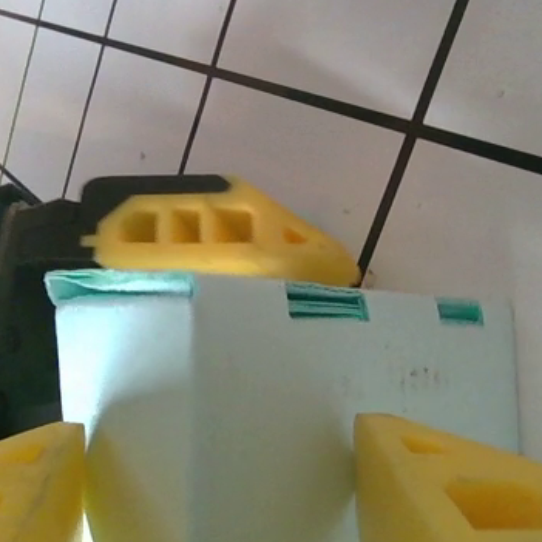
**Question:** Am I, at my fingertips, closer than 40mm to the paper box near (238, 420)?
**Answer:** yes

